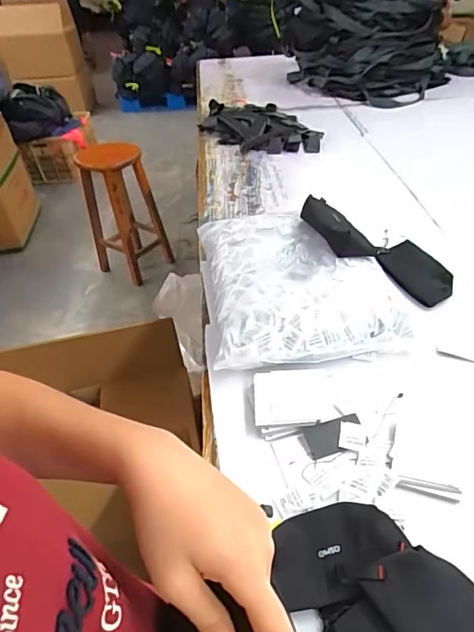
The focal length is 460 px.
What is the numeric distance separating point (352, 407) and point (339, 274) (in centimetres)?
24.7

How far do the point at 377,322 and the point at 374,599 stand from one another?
0.441 m

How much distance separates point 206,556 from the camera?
0.240 m

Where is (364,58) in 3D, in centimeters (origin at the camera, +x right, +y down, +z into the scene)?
(62.1, -123.5, 221.2)

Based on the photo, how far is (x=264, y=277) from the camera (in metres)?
0.834

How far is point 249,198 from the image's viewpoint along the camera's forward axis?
1347mm

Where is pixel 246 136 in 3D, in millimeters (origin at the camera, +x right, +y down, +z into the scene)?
(44, -660, 1732)

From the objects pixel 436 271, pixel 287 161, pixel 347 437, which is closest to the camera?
pixel 347 437

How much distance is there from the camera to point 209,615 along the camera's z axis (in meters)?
0.242

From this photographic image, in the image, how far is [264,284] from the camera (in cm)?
82.2

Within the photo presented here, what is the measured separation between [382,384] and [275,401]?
182mm

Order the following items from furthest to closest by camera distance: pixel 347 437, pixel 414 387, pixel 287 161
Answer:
pixel 287 161 → pixel 414 387 → pixel 347 437

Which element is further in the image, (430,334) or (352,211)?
(352,211)

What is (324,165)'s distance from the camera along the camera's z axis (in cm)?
160.1

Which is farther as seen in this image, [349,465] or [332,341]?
[332,341]

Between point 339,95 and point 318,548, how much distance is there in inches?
87.30

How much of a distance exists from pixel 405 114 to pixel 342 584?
2.210m

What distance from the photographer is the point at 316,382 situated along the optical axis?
727 millimetres

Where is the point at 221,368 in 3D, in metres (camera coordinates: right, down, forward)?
(-0.022, 0.085, 0.744)

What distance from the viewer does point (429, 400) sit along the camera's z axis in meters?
0.714

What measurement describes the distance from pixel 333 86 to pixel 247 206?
128.8cm

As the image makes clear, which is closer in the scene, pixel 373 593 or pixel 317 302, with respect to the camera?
pixel 373 593

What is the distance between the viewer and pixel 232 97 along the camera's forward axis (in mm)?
2264
